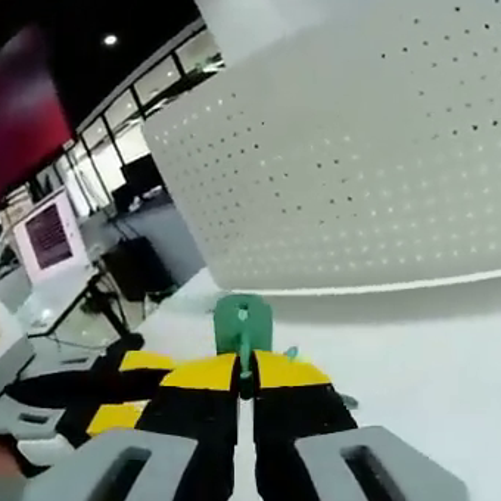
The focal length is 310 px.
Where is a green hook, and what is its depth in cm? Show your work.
Location: (243, 324)
Endpoints: (215, 336), (273, 336)
Apparent size = 273 - 215 = 58 px
Actual size ≈ 2.5 cm
Depth = focal length × actual size / apparent size = 310 × 2.5 / 58 = 13.4 cm
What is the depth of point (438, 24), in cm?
23.9
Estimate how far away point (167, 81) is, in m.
4.09
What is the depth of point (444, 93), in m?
0.27
